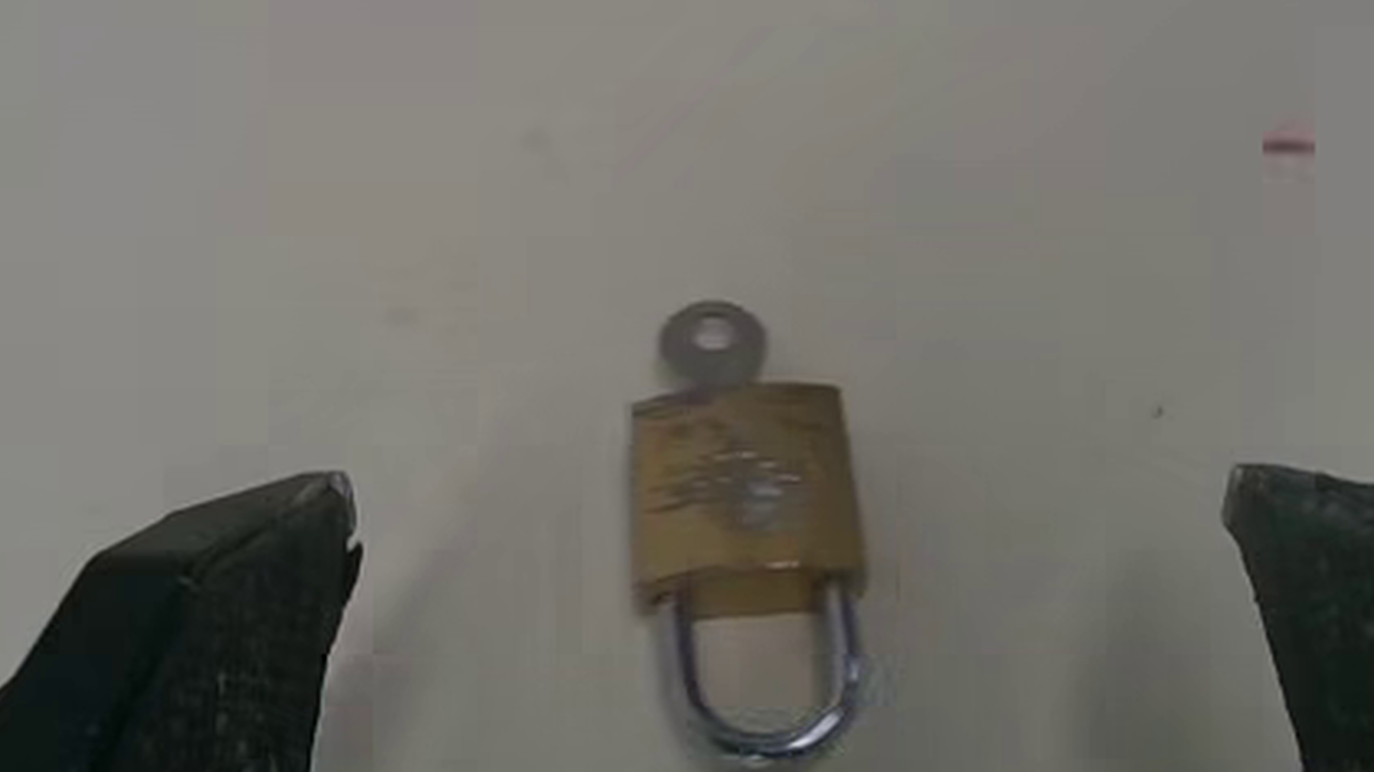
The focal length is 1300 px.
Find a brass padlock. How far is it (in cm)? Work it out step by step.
Pixel: (747, 515)
Endpoints: (637, 536), (860, 528)
Size in pixels = √((860 - 637)² + (536 - 528)²) = 223 px
Real size ≈ 2.2 cm
Depth = focal length × real size / size in pixels = 1300 × 2.2 / 223 = 12.8 cm
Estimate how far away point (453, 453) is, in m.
0.145
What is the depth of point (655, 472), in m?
0.132
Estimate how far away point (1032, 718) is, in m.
0.122
